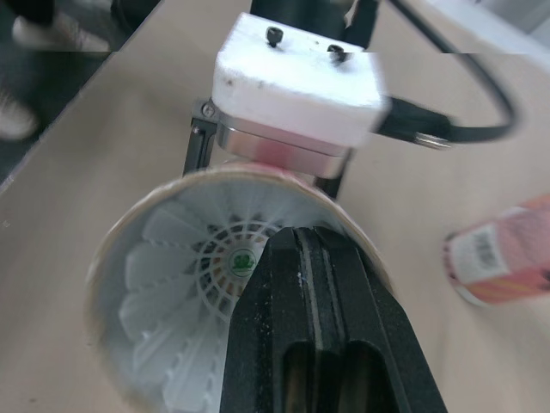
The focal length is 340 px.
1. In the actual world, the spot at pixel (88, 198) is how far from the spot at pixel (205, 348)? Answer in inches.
Roughly 5.3 inches in a straight line.
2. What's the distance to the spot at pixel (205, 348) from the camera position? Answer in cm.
11.1 centimeters, roughly.
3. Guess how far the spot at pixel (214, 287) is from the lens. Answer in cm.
I'd estimate 12.7 centimeters.
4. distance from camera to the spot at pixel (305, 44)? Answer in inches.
The spot at pixel (305, 44) sits about 4.0 inches away.
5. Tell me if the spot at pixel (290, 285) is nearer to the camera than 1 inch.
nope
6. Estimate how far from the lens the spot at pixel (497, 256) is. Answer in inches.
9.6 inches or so.
